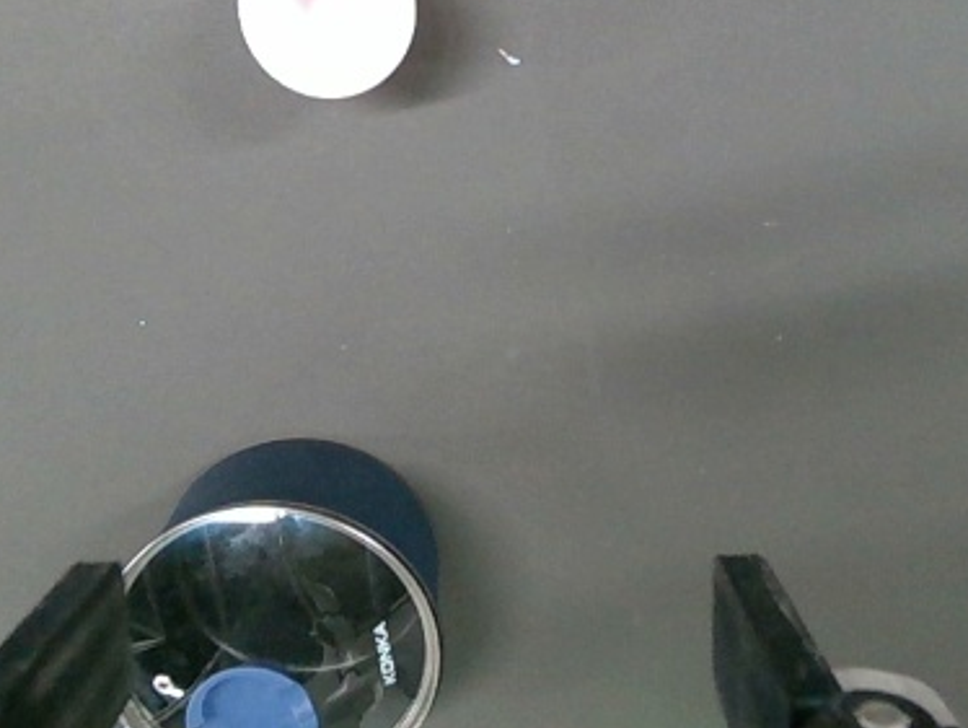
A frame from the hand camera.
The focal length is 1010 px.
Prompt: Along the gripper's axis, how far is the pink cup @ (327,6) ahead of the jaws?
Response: 0.351 m.

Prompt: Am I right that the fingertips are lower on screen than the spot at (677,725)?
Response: No.

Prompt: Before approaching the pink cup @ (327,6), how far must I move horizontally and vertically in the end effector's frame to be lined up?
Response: Left by 0.070 m / up by 0.150 m.

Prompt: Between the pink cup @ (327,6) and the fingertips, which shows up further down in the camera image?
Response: The fingertips.

